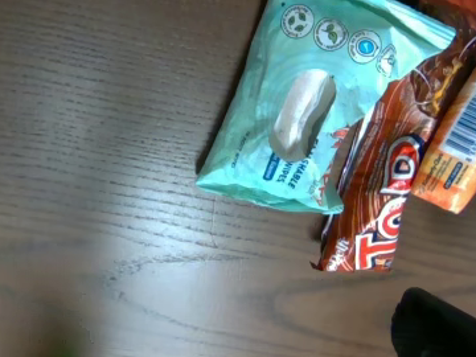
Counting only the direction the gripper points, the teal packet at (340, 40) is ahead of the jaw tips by 0.112 m.
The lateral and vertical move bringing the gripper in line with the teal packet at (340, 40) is 0.065 m to the right and 0.038 m up.
